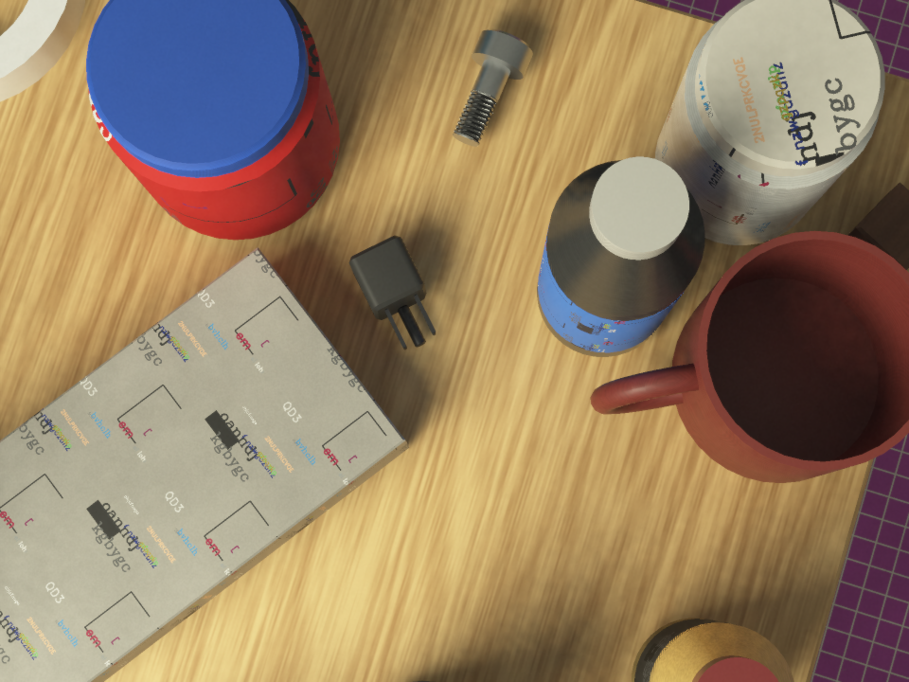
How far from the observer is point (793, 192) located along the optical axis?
0.60m

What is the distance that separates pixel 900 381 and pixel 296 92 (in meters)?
0.25

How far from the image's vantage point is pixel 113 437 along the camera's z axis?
66.1 cm

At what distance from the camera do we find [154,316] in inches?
27.79

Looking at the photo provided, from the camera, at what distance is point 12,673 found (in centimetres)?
65.0

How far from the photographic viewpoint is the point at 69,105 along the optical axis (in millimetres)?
718

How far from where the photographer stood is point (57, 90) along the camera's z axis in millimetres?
719

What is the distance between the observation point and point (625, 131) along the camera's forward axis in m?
0.71

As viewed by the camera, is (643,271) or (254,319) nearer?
(643,271)

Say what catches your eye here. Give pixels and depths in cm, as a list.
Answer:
- bottle (618, 255): 54.8 cm

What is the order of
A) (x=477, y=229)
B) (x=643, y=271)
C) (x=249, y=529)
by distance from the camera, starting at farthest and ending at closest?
1. (x=477, y=229)
2. (x=249, y=529)
3. (x=643, y=271)

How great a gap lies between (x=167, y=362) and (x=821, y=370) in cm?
25.7

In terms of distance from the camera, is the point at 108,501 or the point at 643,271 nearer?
the point at 643,271

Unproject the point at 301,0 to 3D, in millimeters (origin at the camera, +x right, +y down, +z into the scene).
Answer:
(-63, -141, 723)

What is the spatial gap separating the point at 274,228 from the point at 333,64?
0.07 m

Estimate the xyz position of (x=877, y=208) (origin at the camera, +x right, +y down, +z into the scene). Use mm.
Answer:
(165, -52, 682)

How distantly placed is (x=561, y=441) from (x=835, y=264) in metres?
0.13

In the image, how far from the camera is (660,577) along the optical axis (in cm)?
68.9
